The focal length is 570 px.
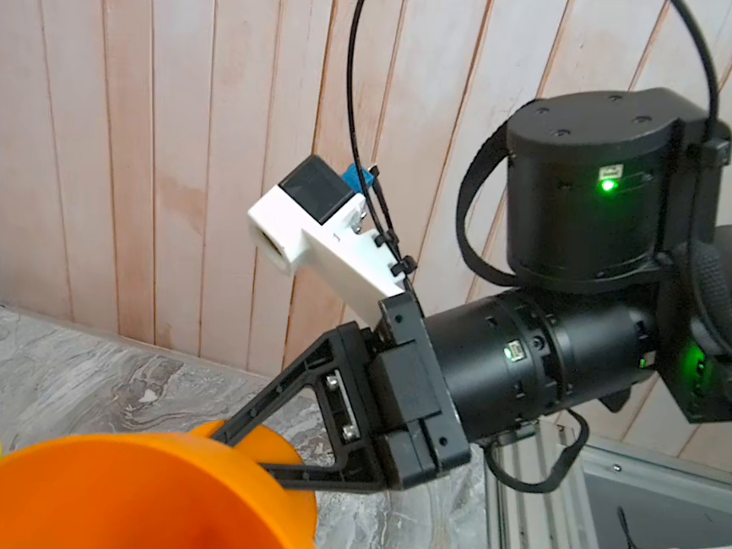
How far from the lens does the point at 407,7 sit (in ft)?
1.834

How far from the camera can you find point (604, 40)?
1.824ft

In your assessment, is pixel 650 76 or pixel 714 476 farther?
pixel 714 476

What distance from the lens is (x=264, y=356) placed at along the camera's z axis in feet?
2.483

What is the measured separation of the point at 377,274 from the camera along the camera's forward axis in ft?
0.862

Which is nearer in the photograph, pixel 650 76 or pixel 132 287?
pixel 650 76

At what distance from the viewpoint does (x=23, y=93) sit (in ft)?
2.052

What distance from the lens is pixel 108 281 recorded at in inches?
28.86

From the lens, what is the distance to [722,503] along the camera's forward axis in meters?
0.688

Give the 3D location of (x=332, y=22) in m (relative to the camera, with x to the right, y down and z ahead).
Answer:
(-0.039, -0.229, 0.570)

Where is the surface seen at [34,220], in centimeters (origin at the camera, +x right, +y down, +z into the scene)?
(-44.3, -6.7, 70.1)

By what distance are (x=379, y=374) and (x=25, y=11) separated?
0.604 metres

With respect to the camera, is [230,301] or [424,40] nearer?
[424,40]

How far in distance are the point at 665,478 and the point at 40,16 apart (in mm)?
853

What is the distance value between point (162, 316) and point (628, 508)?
600 mm

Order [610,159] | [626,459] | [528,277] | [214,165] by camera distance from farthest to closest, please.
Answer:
[626,459] → [214,165] → [528,277] → [610,159]

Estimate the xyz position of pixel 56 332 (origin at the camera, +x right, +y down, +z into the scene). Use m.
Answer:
(-0.400, 0.070, 0.676)

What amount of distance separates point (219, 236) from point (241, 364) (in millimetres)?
182

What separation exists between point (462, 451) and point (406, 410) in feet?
0.078

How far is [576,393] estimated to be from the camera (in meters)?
0.259

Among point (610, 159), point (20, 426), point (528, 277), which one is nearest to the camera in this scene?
point (610, 159)

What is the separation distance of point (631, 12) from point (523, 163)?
1.279 feet

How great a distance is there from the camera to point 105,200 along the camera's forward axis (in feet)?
2.229
